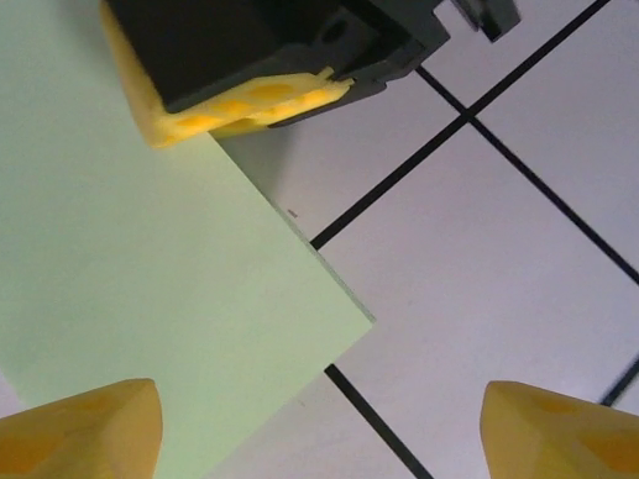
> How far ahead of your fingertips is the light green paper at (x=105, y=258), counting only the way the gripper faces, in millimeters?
69
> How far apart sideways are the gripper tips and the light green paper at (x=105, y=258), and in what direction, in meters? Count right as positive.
-0.070
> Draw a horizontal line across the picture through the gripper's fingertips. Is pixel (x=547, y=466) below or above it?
below
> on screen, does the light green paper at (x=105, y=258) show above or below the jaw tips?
above
